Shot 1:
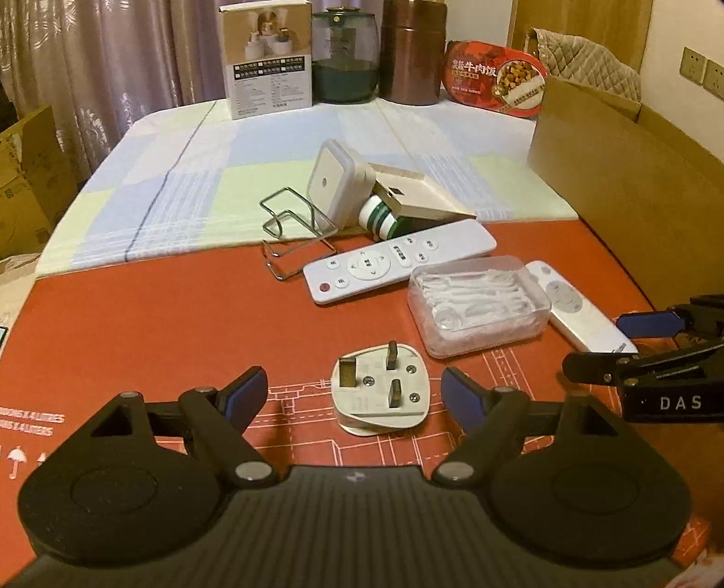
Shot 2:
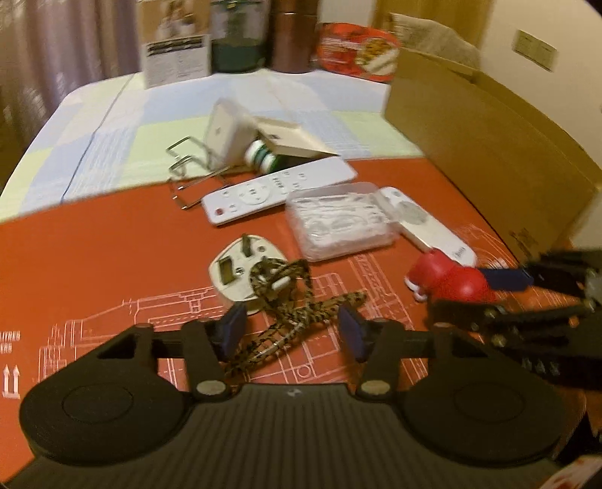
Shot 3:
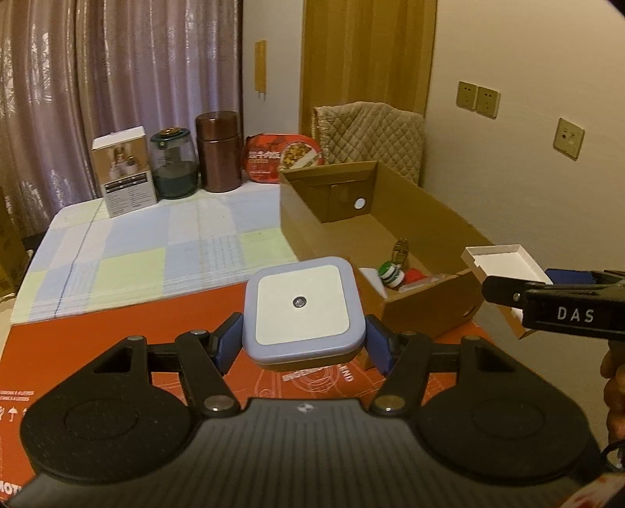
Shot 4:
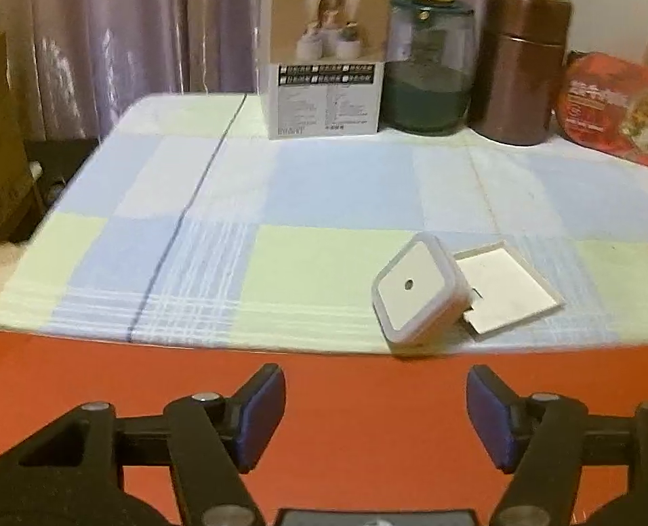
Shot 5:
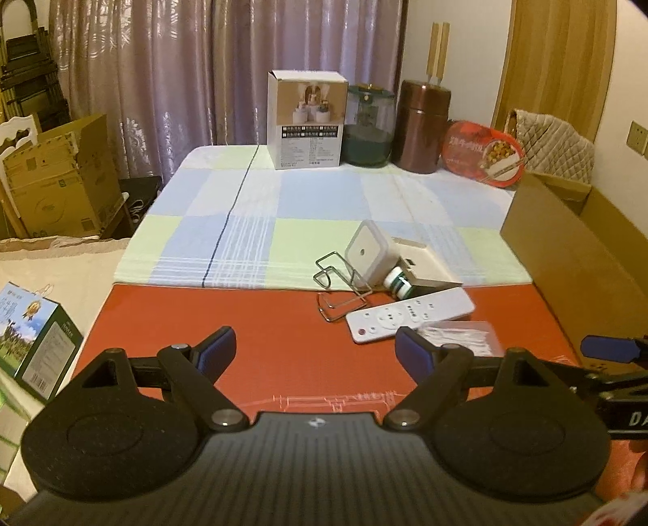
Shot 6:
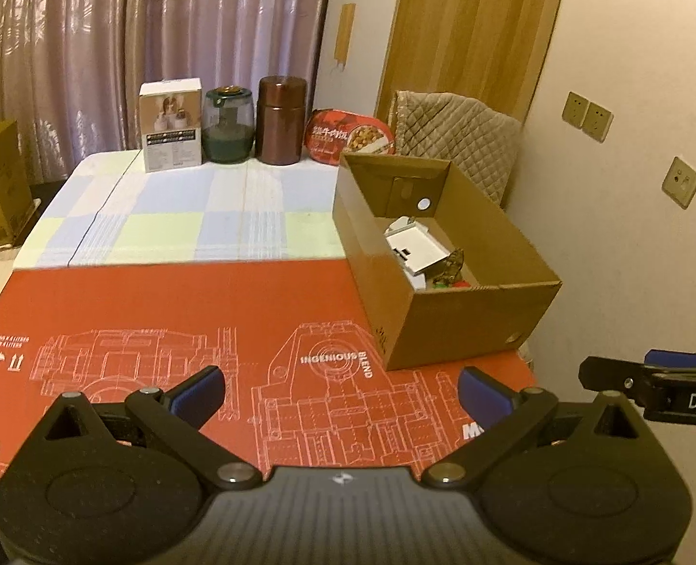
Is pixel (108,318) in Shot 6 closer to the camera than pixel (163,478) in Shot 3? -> No
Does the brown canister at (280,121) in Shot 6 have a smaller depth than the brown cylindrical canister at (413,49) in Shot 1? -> No
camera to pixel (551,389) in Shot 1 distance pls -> Approximately 19.0 cm
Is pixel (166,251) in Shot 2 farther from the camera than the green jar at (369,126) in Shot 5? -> No
